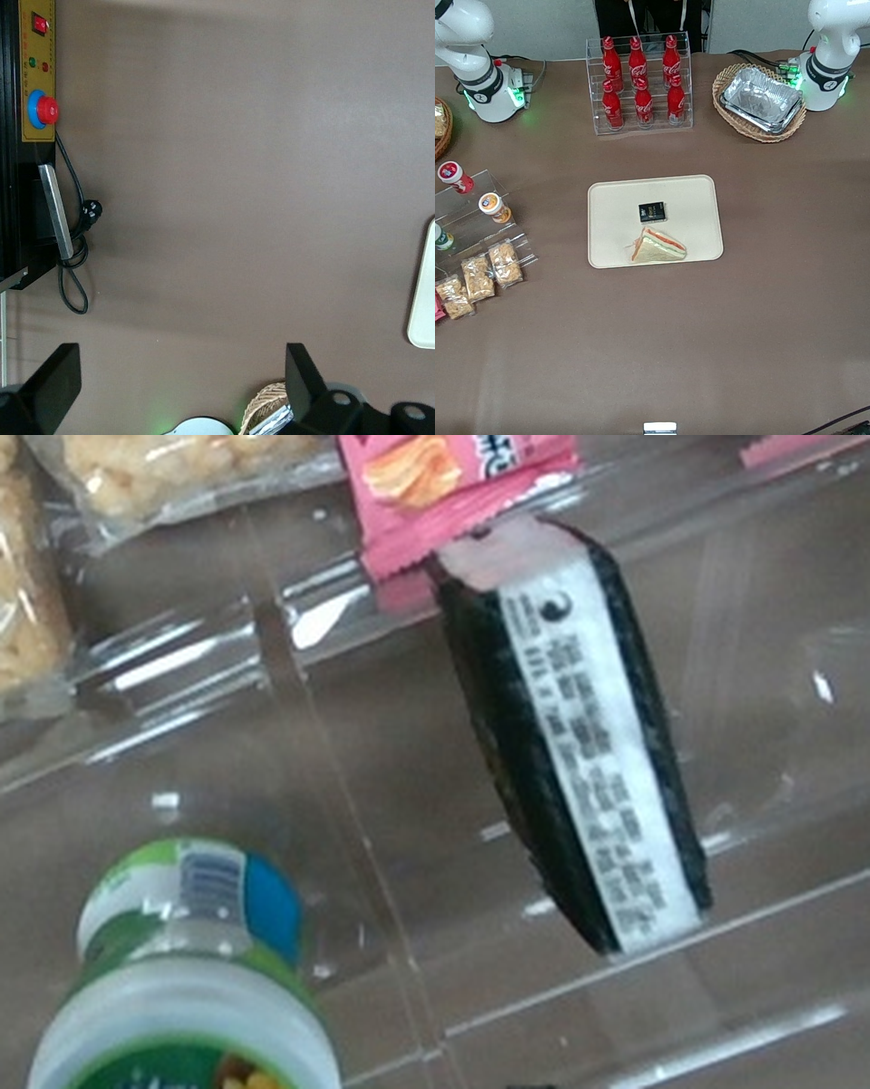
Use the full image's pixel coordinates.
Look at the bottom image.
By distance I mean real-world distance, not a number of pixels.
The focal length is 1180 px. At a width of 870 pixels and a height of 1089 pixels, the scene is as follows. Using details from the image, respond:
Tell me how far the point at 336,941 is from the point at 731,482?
0.18 meters

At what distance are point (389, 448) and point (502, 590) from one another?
0.08 metres

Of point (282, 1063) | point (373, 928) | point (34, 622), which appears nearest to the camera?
point (282, 1063)

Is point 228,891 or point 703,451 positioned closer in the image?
point 228,891

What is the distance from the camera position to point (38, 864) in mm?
345

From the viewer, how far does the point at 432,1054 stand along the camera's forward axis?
384mm

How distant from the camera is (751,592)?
1.181 ft

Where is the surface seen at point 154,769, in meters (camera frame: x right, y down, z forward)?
(-0.083, 0.002, 0.343)

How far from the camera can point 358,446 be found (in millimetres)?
269

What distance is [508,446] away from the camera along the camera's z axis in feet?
0.90

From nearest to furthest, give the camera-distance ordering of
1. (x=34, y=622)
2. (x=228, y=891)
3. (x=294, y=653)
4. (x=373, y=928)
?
(x=228, y=891)
(x=34, y=622)
(x=294, y=653)
(x=373, y=928)

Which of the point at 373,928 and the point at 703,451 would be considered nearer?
the point at 703,451

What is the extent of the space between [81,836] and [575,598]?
0.20 metres

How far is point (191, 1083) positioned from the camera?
7.47 inches

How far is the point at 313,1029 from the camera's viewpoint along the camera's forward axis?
0.659 feet

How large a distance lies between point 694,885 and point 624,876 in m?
0.01

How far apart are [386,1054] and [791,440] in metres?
0.22

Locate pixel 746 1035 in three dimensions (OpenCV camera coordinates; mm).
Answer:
(90, 80, 371)

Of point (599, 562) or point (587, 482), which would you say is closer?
point (599, 562)

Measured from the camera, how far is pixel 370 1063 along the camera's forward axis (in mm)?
382

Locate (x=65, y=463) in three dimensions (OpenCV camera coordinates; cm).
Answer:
(-8.9, -7.2, 27.3)

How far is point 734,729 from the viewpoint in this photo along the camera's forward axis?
0.37m

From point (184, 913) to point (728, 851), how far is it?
20.8cm
